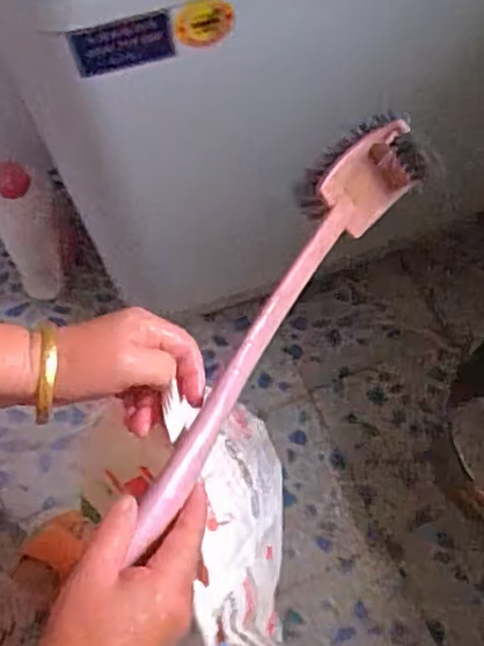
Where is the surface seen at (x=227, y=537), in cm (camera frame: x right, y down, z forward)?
(-1.1, 16.1, 52.5)

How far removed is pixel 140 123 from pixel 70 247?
381 mm

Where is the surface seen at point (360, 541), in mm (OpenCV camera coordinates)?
(220, 405, 1300)

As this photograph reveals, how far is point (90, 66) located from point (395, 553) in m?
1.00

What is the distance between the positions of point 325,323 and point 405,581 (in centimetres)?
51.6

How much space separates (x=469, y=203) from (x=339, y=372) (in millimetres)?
409

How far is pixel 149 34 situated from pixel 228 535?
0.47 metres

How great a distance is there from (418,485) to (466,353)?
277 millimetres

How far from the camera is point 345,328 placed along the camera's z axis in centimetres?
144.3

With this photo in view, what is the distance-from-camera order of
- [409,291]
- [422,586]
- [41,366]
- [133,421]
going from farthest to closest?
[409,291] → [422,586] → [133,421] → [41,366]

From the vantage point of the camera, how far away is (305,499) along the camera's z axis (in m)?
1.33

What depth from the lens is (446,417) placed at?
1.37 m

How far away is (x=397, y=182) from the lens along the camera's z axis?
53.2cm

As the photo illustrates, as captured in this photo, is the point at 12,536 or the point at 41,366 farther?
the point at 12,536

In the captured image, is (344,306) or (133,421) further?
(344,306)

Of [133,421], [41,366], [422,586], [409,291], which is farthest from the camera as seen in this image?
[409,291]

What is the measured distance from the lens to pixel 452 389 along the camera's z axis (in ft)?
4.54

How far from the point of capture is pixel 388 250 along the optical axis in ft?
4.61

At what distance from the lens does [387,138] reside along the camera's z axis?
1.710ft

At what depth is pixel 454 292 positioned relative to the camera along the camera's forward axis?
1.39 meters

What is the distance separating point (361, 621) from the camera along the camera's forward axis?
123.9cm

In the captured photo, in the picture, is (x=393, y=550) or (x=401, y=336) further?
(x=401, y=336)

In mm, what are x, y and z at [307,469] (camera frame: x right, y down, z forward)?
(126, 281, 1344)
